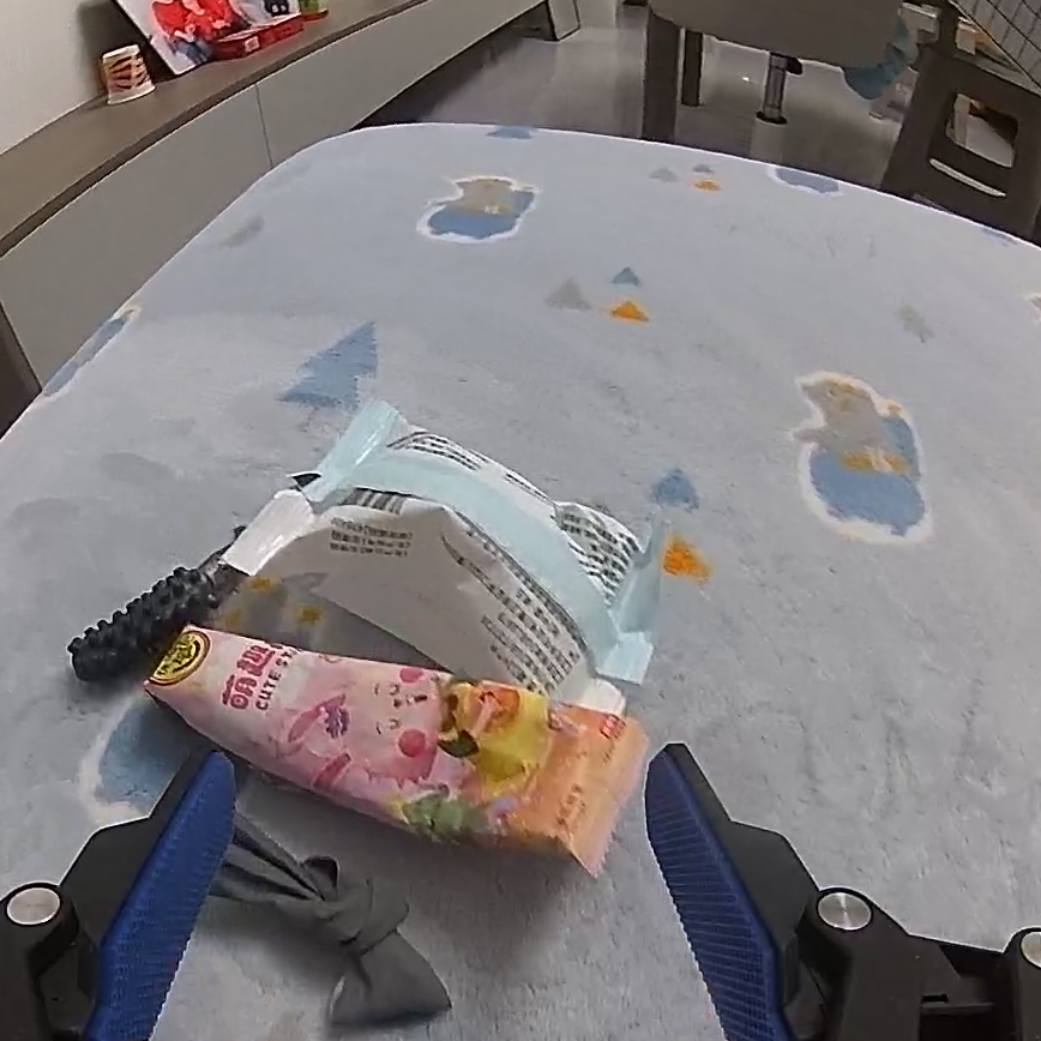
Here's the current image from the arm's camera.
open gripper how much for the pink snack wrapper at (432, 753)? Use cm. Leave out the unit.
3.4
